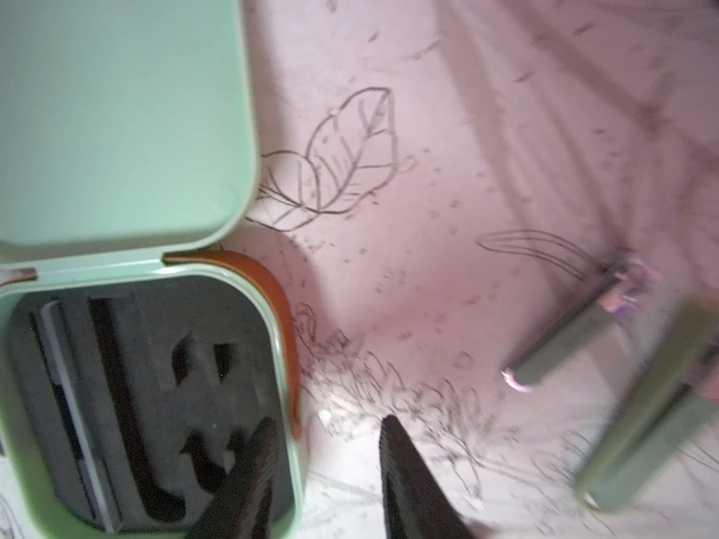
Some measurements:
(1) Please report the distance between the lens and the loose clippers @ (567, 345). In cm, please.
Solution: around 11.3 cm
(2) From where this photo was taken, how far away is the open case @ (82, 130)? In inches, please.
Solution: around 3.6 in
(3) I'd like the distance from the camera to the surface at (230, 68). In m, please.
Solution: around 0.092 m
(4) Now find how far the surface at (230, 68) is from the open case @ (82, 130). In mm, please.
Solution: around 54 mm
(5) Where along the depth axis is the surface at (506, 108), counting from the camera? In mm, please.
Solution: around 102 mm
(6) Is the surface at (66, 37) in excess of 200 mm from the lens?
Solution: nope
